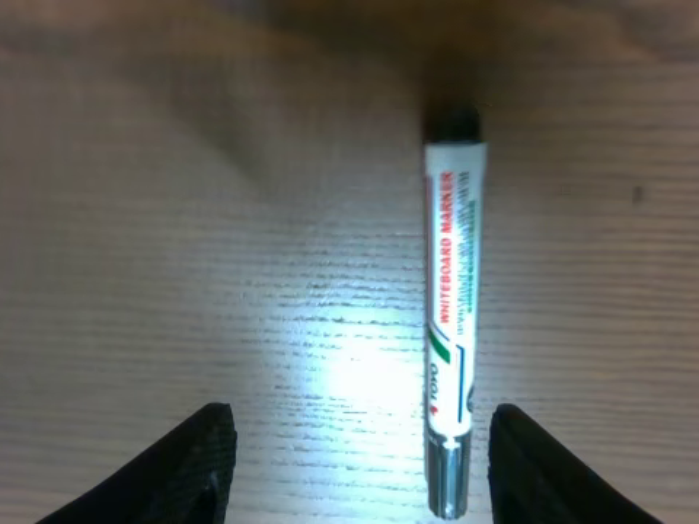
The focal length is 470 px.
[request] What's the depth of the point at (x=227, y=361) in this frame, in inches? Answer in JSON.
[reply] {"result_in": 6.3}
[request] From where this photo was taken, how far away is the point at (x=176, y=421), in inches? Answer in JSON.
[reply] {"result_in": 6.7}
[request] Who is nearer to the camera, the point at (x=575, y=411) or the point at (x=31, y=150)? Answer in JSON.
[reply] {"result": "point at (x=31, y=150)"}
